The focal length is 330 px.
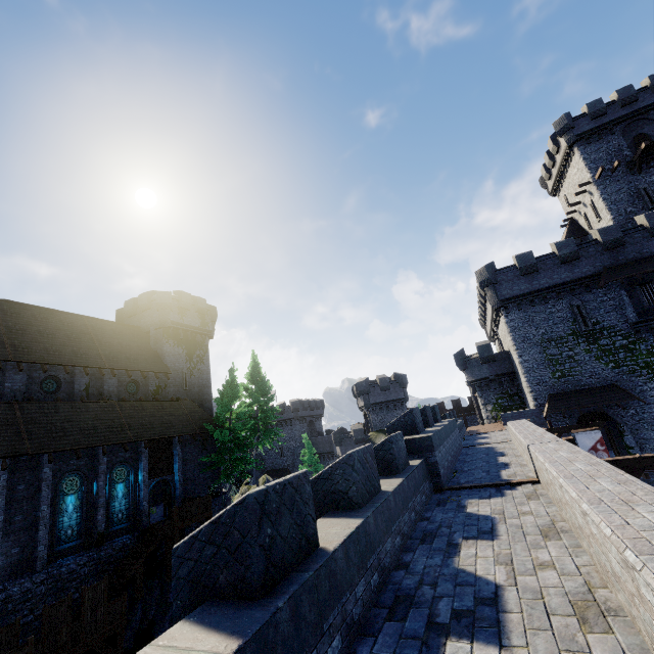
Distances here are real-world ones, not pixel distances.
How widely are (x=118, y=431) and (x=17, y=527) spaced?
682 centimetres

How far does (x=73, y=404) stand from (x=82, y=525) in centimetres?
762

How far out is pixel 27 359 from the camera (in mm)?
21609

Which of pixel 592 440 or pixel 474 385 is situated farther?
pixel 474 385

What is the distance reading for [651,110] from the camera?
104ft

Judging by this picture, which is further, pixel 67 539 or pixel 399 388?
pixel 399 388

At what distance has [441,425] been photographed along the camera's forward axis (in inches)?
581

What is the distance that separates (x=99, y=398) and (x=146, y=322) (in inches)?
393

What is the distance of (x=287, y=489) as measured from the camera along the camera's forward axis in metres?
4.11

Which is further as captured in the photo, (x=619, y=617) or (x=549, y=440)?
(x=549, y=440)

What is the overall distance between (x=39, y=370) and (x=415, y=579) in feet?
89.3

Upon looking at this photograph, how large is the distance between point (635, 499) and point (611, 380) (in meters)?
27.2

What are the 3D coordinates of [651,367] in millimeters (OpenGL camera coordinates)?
(23766, -2957, -23953)

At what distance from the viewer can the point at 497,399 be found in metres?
32.2

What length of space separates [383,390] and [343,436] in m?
8.07

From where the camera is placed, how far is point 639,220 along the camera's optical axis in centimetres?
2581

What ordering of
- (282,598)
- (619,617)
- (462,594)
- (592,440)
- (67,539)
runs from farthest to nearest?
(67,539)
(592,440)
(462,594)
(619,617)
(282,598)

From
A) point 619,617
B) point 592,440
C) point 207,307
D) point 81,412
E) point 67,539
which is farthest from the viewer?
point 207,307

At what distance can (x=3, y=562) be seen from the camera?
16312mm

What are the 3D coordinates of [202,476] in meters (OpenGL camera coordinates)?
(-10.76, -12.98, -28.34)

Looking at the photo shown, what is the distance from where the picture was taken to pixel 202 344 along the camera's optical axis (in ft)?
121

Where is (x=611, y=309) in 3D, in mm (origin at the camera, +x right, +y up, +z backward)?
(22275, 1400, -25594)

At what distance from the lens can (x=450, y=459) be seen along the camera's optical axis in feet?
43.4
